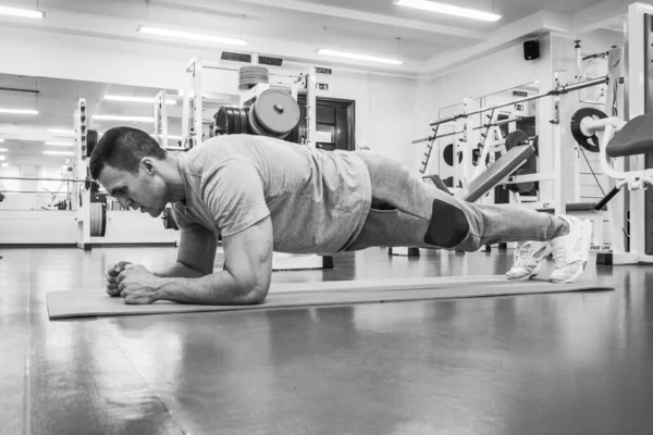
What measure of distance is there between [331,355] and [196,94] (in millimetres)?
4164

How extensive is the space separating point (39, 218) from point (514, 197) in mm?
5608

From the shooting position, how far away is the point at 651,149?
2654 millimetres

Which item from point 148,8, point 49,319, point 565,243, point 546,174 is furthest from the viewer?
point 148,8

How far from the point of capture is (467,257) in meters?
4.76

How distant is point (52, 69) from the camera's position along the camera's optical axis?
7.12m

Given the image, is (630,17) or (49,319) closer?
(49,319)

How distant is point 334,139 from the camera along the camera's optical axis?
916 cm

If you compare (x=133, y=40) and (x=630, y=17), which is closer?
(x=630, y=17)

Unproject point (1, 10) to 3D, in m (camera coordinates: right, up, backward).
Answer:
(-3.62, 2.31, -6.18)

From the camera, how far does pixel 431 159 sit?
7273mm

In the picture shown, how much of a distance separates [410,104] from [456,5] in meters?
2.97

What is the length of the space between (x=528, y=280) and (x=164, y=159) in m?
1.63

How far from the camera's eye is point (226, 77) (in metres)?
8.23

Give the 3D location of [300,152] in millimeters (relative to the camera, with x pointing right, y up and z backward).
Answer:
(-80, 201, -1727)

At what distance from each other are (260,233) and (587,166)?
7.48m

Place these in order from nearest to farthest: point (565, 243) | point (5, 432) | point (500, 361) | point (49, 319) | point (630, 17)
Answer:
point (5, 432), point (500, 361), point (49, 319), point (565, 243), point (630, 17)

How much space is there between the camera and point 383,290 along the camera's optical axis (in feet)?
6.68

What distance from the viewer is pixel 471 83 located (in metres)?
8.71

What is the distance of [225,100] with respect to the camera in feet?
25.0

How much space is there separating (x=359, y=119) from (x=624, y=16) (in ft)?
13.0

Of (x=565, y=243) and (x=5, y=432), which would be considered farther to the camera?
(x=565, y=243)

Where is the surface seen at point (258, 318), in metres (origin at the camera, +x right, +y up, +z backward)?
(-0.17, -0.26, -1.42)
